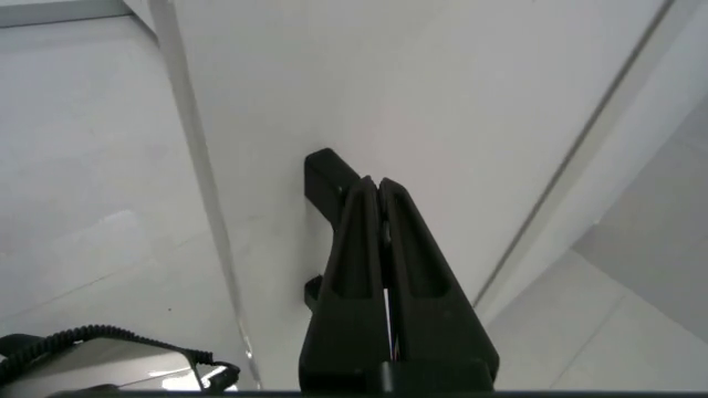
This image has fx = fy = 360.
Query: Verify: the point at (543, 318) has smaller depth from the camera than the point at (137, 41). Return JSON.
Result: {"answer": true}
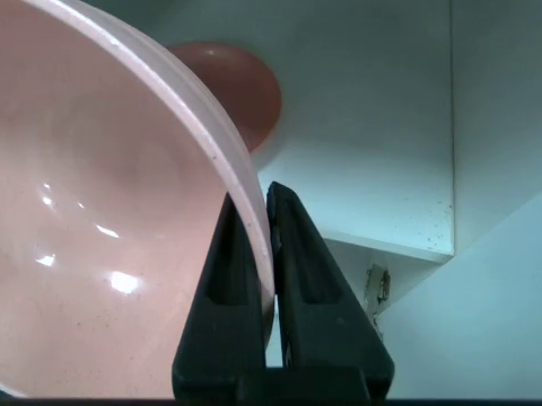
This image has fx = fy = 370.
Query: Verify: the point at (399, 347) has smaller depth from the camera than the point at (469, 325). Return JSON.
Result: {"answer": false}
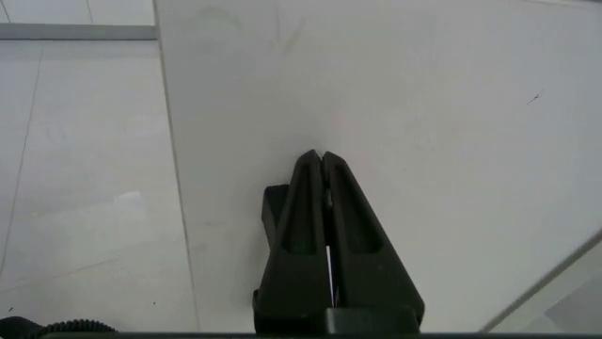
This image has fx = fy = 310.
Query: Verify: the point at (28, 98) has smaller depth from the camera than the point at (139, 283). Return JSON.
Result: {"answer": false}
